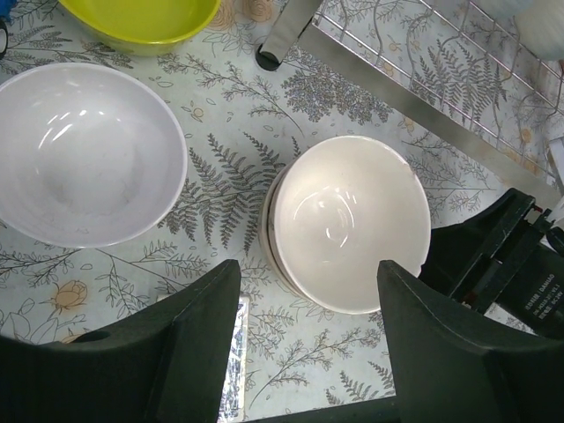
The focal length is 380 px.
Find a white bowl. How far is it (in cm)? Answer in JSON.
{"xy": [77, 150], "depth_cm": 25.3}
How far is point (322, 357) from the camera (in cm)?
32.4
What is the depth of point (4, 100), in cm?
20.8
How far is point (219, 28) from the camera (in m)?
0.317
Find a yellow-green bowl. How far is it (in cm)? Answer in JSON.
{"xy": [142, 26], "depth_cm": 28.2}
